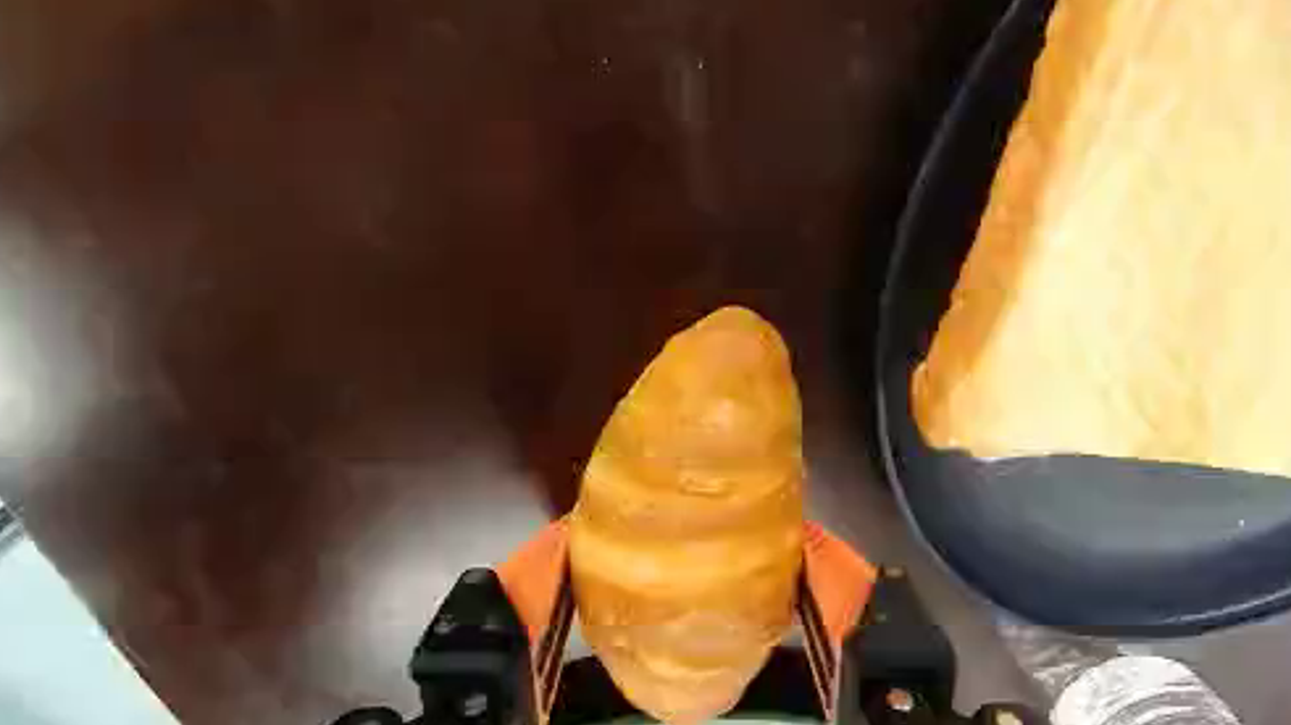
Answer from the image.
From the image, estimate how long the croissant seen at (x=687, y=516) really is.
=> roughly 109 millimetres
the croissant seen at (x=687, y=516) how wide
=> roughly 58 millimetres
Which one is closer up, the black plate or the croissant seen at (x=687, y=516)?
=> the croissant
